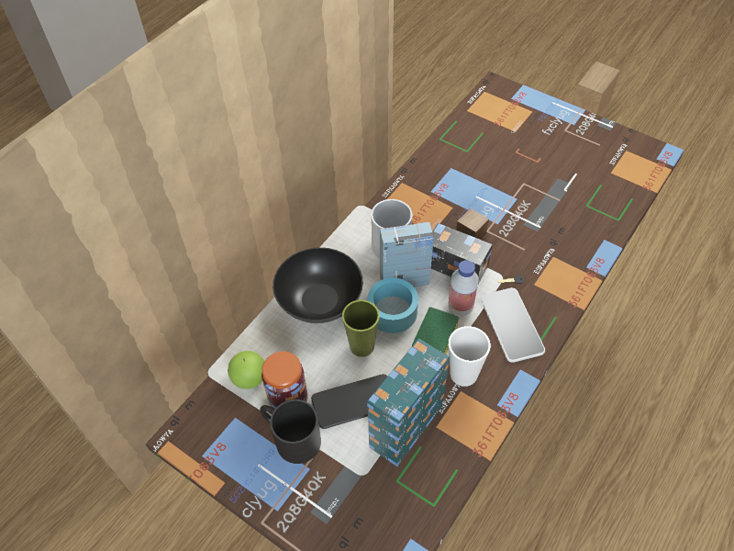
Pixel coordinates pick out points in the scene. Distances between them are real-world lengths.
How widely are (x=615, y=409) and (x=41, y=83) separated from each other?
2354 mm

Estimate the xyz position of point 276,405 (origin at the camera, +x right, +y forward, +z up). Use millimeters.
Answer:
(-160, 1290, -229)

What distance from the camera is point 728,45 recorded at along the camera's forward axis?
10.094ft

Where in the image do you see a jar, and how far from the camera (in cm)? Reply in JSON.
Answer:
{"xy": [283, 378], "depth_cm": 123.6}

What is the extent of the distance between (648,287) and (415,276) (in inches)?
47.50

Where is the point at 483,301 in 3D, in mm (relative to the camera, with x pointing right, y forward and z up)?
(233, 1451, -52)

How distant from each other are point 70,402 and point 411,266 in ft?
2.59

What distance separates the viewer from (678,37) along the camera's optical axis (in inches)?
122.67

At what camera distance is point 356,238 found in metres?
1.56

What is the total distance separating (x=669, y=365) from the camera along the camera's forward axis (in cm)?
218.4

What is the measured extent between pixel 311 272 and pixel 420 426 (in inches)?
16.14

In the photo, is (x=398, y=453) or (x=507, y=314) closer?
(x=398, y=453)

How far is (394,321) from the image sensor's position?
4.554 ft

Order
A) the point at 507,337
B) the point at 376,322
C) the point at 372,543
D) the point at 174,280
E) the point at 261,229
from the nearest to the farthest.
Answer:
the point at 372,543
the point at 376,322
the point at 507,337
the point at 174,280
the point at 261,229

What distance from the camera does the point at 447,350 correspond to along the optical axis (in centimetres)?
138.3

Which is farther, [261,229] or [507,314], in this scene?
[261,229]

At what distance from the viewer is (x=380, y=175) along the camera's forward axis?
7.814 ft

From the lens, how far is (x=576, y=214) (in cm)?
159.3
